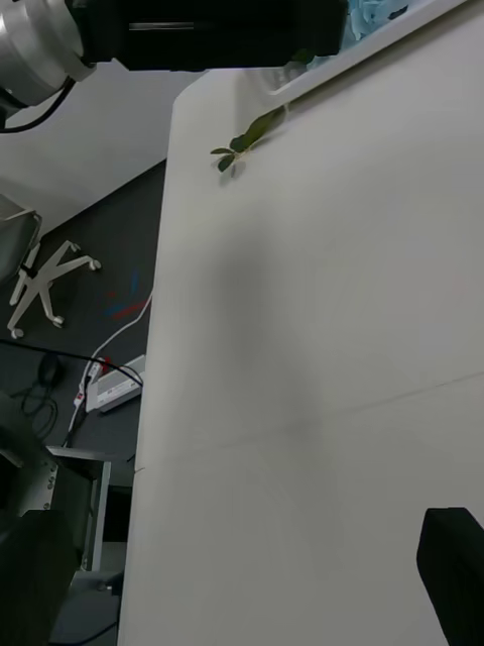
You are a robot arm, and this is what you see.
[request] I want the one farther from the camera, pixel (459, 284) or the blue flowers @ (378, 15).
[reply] the blue flowers @ (378, 15)
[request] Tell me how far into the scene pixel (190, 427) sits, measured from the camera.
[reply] 0.396 m
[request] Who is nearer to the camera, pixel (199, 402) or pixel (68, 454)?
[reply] pixel (199, 402)
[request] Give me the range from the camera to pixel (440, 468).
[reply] 0.266 m
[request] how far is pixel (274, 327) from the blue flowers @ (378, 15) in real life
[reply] 0.462 m
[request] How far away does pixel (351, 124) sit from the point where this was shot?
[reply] 0.516 m
